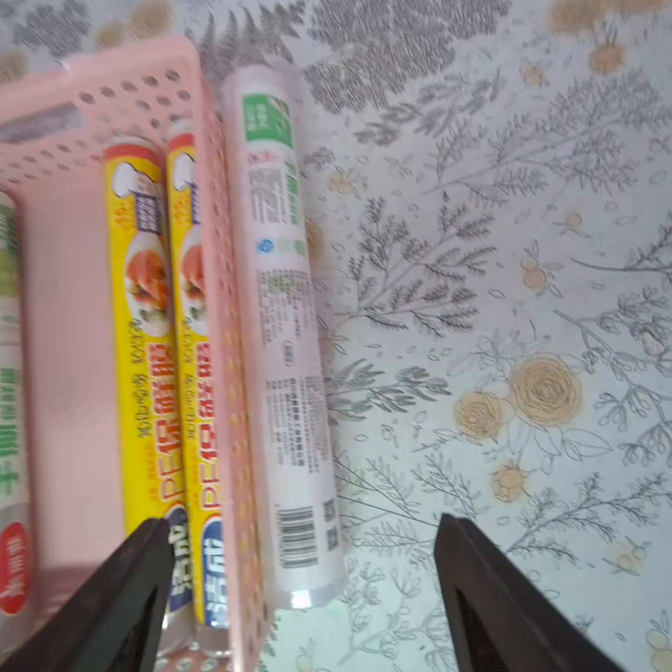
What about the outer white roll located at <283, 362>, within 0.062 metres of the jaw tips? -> No.
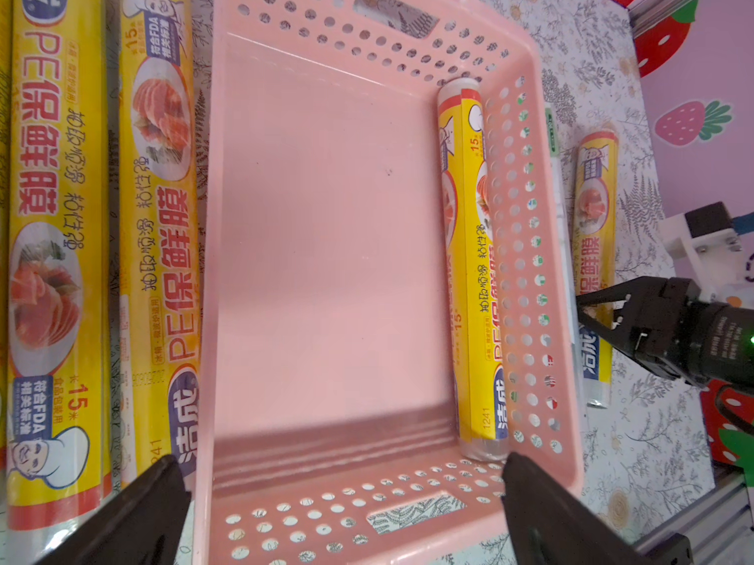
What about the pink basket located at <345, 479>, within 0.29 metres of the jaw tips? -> Yes.
